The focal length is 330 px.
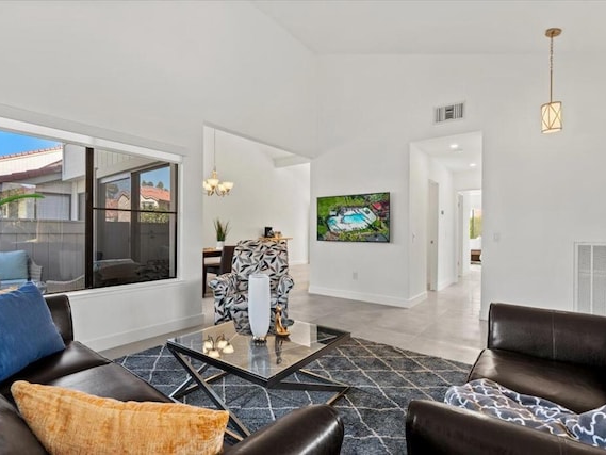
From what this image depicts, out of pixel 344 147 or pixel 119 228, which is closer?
pixel 119 228

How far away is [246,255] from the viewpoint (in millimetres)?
3870

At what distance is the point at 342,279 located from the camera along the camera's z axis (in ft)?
18.9

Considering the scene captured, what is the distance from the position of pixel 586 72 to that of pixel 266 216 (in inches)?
287

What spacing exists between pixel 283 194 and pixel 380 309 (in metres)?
5.95

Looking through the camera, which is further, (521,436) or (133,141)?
(133,141)

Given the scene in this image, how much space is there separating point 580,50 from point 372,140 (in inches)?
103

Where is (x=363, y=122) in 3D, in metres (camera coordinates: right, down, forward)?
(1.00, -1.74, 5.55)

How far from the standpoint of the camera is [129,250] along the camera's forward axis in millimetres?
3558

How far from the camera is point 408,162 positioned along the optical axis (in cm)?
511

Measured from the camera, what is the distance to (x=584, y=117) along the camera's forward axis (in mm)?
3874

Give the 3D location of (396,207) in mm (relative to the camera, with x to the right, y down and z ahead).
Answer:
(1447, -314, 5223)

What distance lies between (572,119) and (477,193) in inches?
324

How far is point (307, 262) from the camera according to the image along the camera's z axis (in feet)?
36.2

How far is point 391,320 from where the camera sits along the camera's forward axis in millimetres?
4354

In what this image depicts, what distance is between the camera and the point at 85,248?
3.22 metres

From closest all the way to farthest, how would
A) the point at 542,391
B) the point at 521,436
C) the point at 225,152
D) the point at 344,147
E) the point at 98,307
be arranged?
the point at 521,436 < the point at 542,391 < the point at 98,307 < the point at 344,147 < the point at 225,152

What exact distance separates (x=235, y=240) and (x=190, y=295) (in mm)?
4828

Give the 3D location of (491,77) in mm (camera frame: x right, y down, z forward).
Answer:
(2453, -1959, 4434)

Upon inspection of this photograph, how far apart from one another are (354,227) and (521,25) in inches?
129

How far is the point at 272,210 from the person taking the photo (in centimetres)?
979

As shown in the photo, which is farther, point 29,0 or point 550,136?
point 550,136

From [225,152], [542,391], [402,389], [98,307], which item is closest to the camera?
[542,391]
